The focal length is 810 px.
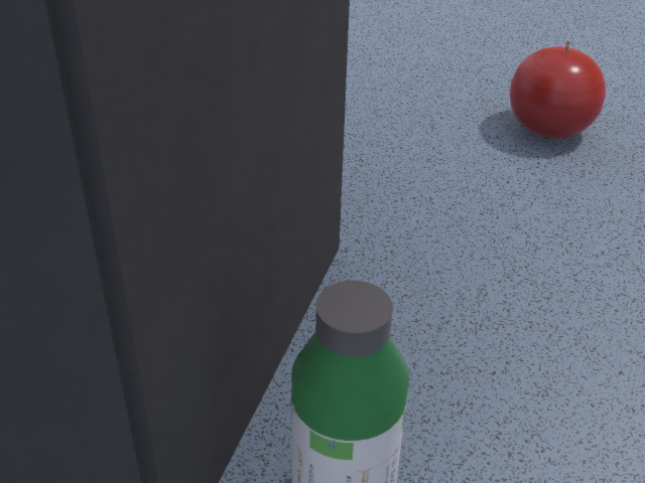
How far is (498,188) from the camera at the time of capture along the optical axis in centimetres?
60.6

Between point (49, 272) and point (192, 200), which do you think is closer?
point (49, 272)

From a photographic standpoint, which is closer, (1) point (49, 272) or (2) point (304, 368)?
(1) point (49, 272)

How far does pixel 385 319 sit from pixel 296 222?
13.6cm

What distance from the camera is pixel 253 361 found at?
1.354 feet

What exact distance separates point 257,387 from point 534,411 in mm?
151

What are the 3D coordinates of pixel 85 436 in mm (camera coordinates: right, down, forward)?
(-91, 75, 314)

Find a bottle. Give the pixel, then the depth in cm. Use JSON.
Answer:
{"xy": [349, 390], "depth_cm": 31.7}

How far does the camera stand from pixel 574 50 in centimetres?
63.8

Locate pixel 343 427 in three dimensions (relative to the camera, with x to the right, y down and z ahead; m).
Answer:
(0.008, 0.074, 0.323)

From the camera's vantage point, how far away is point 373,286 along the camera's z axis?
324mm

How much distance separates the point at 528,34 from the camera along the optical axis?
82.6 cm

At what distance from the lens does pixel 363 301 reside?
0.317m

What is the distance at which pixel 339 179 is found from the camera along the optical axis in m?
0.504

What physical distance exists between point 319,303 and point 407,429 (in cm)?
14.3

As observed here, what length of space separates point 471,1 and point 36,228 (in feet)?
2.416

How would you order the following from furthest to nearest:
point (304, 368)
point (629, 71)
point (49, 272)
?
point (629, 71)
point (304, 368)
point (49, 272)

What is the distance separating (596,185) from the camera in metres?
0.612
